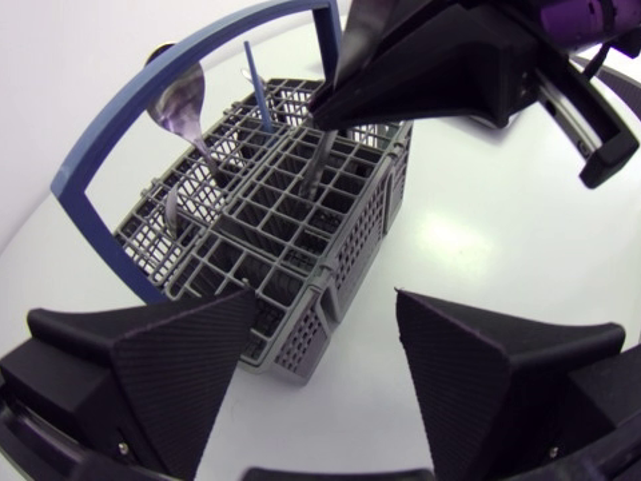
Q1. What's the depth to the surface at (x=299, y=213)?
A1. 17.5 centimeters

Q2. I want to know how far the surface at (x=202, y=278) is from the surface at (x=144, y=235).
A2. 6.1 centimeters

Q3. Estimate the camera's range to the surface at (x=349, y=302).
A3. 25.0 centimeters

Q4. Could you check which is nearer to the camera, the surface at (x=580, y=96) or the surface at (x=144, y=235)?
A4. the surface at (x=580, y=96)

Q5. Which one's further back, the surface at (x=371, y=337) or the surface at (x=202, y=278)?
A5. the surface at (x=371, y=337)

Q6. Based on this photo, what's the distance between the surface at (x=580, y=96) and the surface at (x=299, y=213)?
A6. 15.1 centimeters

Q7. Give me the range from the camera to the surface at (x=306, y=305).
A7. 14.5 centimeters

